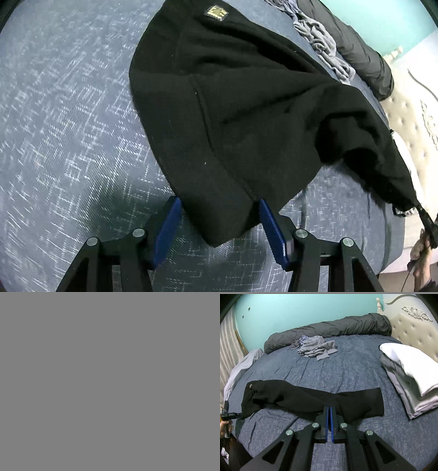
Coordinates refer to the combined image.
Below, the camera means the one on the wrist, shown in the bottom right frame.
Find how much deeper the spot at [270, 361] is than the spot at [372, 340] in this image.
Approx. 4.1 inches.
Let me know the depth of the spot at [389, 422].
Approx. 7.5 inches.
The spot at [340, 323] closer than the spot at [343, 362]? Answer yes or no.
No.
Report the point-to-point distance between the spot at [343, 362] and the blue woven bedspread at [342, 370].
Approx. 3.0 inches.
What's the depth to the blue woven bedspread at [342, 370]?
Approx. 16.1 inches.
